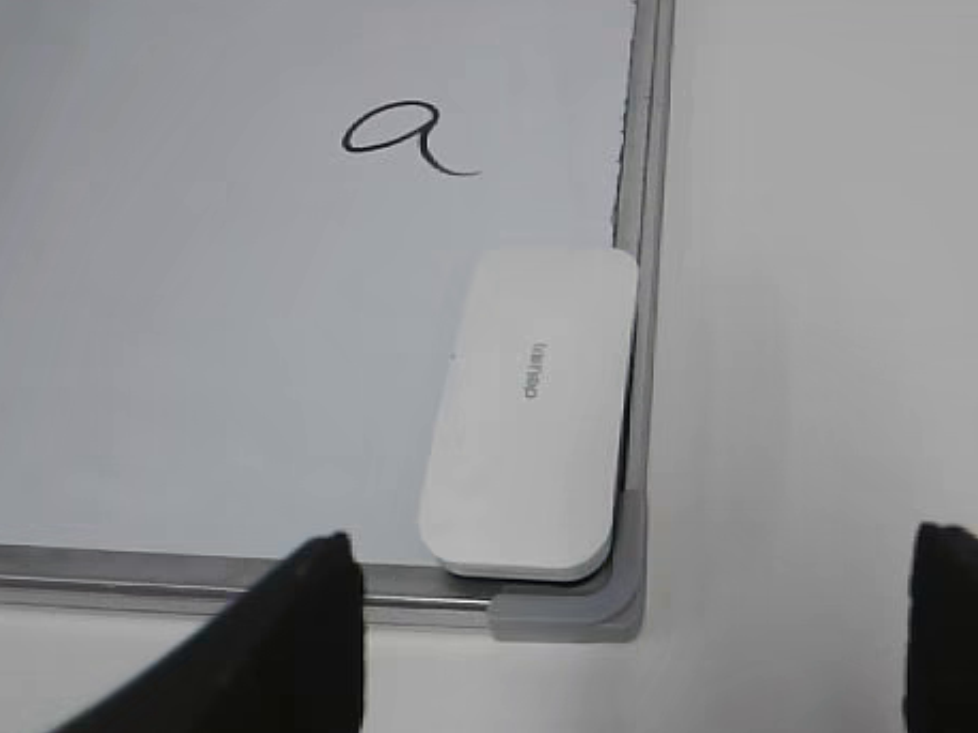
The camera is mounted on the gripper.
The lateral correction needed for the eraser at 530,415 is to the left.
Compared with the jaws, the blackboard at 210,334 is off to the left.
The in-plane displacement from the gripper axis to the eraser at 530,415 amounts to 30 mm left and 80 mm down.
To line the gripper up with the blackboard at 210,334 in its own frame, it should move 158 mm left and 78 mm down.
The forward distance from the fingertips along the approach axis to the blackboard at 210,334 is 283 mm.
